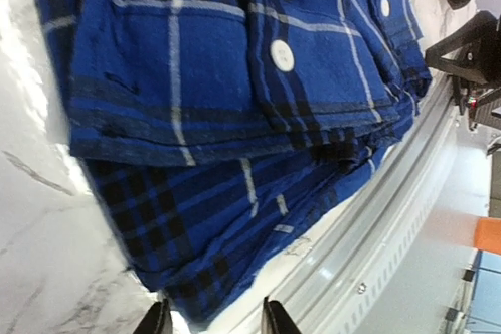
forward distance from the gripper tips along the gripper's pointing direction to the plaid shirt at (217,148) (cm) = 4.5
